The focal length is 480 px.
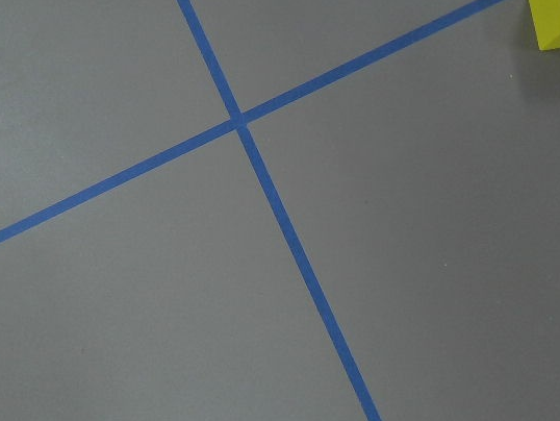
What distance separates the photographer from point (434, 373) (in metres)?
0.397

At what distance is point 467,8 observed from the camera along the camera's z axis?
39.7cm

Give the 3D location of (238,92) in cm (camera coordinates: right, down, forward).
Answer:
(-3.5, -10.2, 41.4)

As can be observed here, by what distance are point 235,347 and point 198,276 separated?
6.8cm

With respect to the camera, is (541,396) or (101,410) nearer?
(541,396)

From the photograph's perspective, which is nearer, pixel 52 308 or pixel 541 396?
pixel 541 396

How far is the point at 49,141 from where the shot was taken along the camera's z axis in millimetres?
429

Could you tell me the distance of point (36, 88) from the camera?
0.431 meters

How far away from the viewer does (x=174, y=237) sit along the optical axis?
41.8 cm

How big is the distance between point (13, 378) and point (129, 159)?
22.2cm

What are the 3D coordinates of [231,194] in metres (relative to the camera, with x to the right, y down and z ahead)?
(-0.042, -0.014, 0.414)

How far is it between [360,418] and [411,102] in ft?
0.864

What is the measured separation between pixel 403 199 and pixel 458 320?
10.7 cm

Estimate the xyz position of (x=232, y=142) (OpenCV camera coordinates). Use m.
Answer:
(-0.041, -0.059, 0.414)

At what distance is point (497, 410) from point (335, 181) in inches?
8.80

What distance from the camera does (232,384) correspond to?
0.412m

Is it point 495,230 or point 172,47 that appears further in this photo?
point 172,47

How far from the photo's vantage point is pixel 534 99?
1.283ft

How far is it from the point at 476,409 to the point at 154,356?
269mm

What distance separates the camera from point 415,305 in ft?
1.308

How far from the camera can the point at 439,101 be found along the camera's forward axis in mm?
398
